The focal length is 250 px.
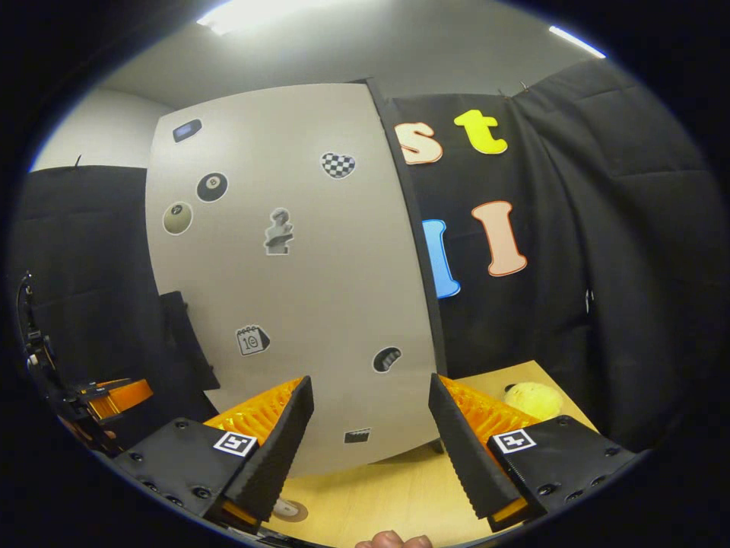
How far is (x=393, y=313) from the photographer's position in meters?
0.33

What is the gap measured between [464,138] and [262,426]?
3.717 feet

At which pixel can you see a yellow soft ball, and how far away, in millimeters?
[533, 396], 417 millimeters

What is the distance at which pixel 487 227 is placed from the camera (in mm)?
813

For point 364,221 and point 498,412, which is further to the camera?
point 364,221

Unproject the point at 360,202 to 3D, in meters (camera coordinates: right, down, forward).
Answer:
(-0.006, -0.105, 0.301)

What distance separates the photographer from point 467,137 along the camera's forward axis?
2.665ft

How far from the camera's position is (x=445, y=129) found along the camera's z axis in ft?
2.69

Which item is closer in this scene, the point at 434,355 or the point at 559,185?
the point at 434,355

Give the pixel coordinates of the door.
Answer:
(291,290)

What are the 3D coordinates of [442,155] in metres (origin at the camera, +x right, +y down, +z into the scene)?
(0.306, -0.534, 0.825)

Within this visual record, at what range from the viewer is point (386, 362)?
33.0 centimetres

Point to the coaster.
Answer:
(287, 508)

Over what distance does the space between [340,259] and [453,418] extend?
242 mm

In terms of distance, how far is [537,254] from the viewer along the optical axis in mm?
784

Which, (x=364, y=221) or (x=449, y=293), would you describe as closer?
(x=364, y=221)

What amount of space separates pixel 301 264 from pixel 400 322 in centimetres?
16.0

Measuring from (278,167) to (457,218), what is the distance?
71.7 cm

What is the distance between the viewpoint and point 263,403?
0.10 m

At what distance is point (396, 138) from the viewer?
1.002 ft
